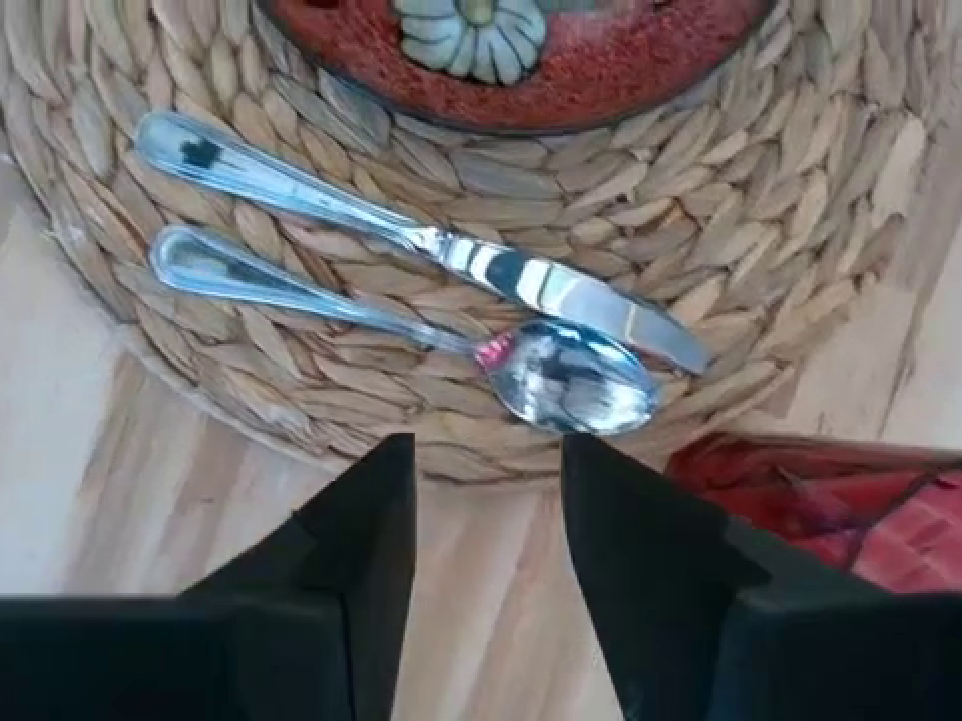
The distance separating the silver knife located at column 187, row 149 from the fingertips is 0.171 m.
Distance from the fingertips to the spoon located at column 576, row 383: 0.106 m.
